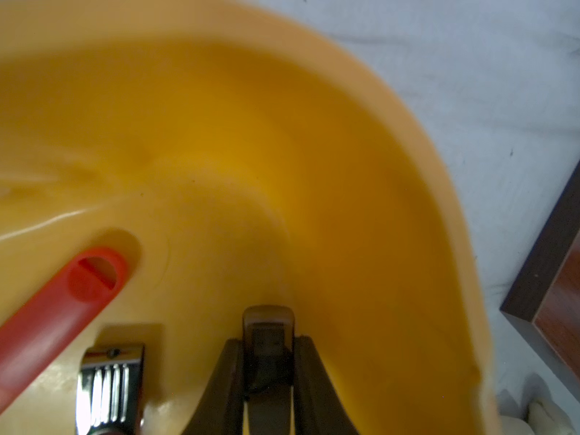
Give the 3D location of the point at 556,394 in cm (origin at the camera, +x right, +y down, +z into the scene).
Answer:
(19.7, 12.3, 20.5)

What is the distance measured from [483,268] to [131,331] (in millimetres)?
190

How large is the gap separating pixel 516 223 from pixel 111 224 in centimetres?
22.2

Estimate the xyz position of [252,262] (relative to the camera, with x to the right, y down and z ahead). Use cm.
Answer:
(-1.5, 1.7, 9.8)

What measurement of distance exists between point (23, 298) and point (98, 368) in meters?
0.031

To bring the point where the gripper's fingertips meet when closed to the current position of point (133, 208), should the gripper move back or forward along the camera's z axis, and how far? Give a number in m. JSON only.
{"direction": "back", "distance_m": 0.017}

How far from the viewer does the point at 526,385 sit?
0.625ft

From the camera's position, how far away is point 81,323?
0.234ft

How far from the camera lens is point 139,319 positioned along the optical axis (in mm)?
82

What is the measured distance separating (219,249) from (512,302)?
7.38 inches

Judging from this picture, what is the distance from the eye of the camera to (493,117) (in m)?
0.152

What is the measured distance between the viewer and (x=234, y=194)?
0.092 metres

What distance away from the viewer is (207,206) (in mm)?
89

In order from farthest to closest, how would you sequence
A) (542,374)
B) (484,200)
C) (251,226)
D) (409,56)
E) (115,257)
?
(542,374) > (484,200) > (409,56) > (251,226) > (115,257)

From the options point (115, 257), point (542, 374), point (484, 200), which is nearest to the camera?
point (115, 257)

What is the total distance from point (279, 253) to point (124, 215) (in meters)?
0.059

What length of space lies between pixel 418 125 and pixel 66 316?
16.4 cm

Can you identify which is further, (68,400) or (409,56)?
(409,56)

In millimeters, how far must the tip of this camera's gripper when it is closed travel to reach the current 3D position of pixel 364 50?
129

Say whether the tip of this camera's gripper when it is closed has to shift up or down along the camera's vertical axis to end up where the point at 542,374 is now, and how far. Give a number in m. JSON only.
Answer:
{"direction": "down", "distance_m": 0.057}

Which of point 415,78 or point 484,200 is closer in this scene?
point 415,78

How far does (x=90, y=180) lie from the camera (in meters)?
0.072

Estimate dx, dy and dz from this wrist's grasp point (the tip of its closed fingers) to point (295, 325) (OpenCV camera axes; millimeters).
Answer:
(11, -6, 10)

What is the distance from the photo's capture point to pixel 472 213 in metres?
0.153

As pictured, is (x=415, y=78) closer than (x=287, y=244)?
No

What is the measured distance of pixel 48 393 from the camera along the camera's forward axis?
0.073m

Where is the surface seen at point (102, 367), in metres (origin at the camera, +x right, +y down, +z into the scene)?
(-0.061, 0.045, 0.074)
